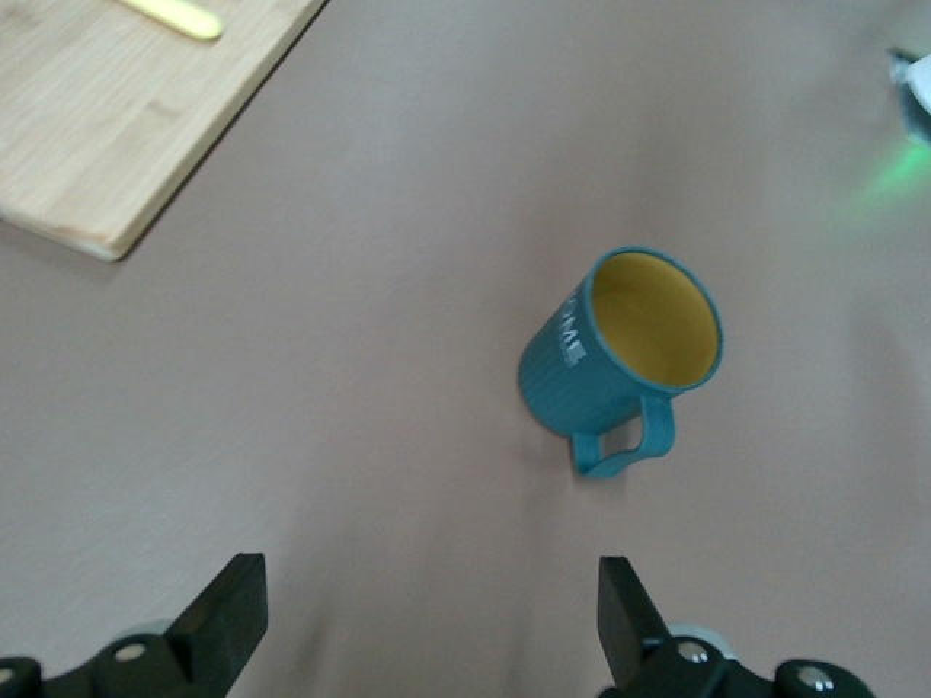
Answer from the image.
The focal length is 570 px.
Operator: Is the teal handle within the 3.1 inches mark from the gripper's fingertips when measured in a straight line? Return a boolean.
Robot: false
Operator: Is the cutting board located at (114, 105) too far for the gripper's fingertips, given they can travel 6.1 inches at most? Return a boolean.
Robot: true
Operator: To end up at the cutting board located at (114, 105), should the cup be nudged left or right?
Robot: left
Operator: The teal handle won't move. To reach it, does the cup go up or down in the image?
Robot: down
